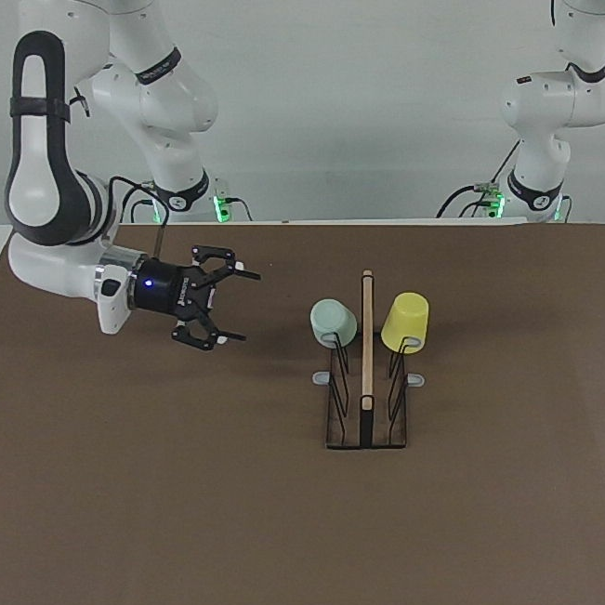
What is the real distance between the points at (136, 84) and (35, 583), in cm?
86.8
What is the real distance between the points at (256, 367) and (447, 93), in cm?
110.6
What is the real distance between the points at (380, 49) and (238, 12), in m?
0.384
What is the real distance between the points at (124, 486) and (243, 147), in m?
1.233
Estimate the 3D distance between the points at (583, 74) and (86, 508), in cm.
115.7
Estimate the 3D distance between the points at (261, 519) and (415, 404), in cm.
32.0
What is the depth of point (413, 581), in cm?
82.6
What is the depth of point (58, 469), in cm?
91.3
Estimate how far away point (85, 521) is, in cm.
86.5
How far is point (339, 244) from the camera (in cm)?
121.3
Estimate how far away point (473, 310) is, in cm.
111.3
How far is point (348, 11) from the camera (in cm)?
148.3
